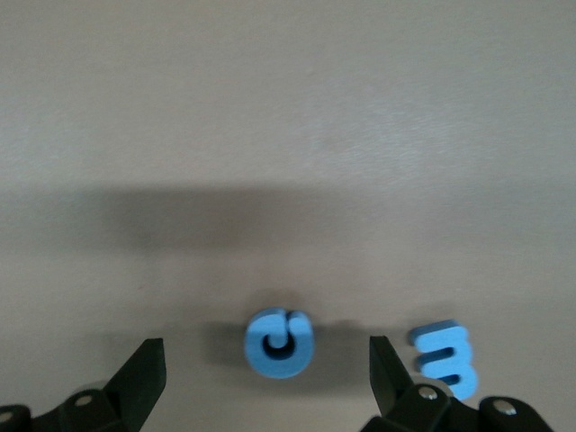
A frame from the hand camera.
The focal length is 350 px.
<question>distance from camera to pixel 242,37, in centimeters?</question>
<answer>15.1cm</answer>
<question>Estimate the camera's range to pixel 168,409. (in centimeters)</question>
<answer>17.0cm</answer>
<question>does pixel 432,148 sit further than 30cm away from the lens</question>
<answer>no</answer>
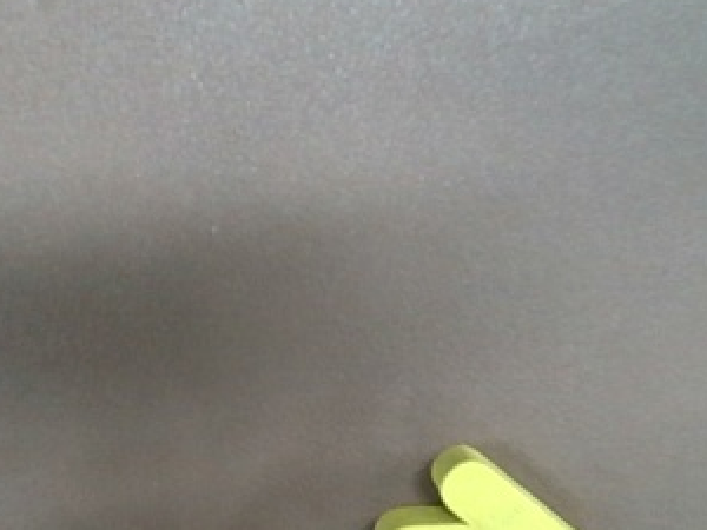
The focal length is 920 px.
<question>distance from camera to pixel 60,328, in centimeters?</question>
<answer>13.1cm</answer>
<question>Estimate the camera's range to pixel 694,196. (in centimeters)</question>
<answer>14.0cm</answer>
<question>does pixel 512,8 sit further than 19cm away from the lens</question>
<answer>no</answer>
